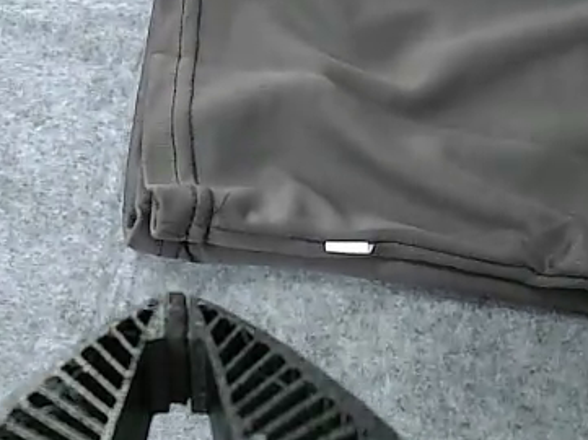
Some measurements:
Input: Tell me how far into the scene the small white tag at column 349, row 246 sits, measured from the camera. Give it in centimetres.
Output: 26.2 cm
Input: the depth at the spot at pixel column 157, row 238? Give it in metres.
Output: 0.258 m
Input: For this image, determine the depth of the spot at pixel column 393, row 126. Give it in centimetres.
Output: 27.4 cm
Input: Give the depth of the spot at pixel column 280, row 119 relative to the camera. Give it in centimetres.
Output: 27.5 cm
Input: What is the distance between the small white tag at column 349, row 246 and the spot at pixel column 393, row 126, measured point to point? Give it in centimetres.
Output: 4.8 cm
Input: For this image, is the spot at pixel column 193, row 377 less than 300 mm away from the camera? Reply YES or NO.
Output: YES
